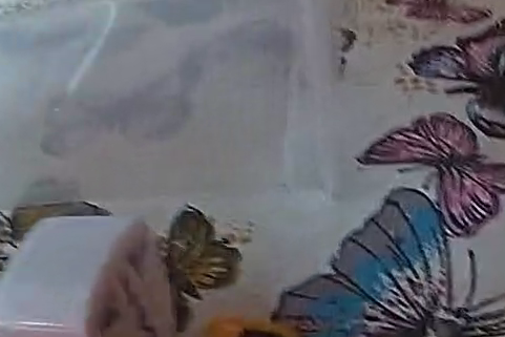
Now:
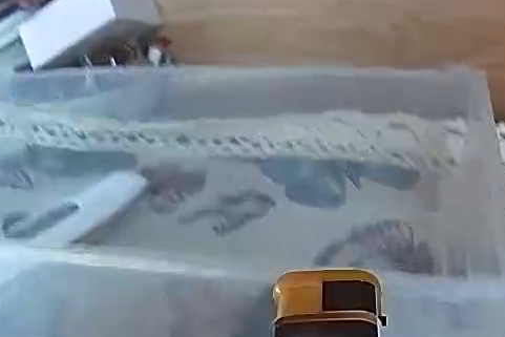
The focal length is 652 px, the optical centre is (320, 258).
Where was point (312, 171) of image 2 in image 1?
[190, 0]
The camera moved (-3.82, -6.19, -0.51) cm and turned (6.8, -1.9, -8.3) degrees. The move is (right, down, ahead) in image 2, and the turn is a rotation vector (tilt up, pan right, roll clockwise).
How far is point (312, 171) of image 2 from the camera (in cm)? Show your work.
Match in image 1: (190, 0)
Lens distortion: too large to triangulate
Depth: about 35.5 cm
